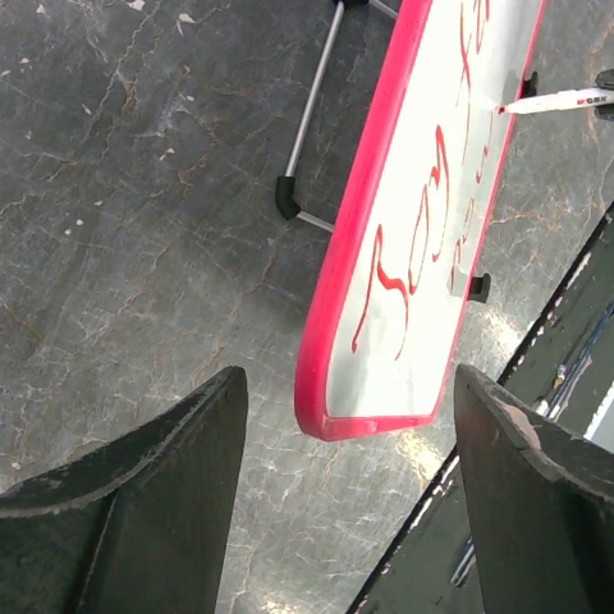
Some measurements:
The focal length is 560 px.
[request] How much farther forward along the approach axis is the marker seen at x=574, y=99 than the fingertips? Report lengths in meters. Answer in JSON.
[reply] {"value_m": 0.196}
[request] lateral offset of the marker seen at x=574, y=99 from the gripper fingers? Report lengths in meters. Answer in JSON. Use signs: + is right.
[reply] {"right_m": 0.122}
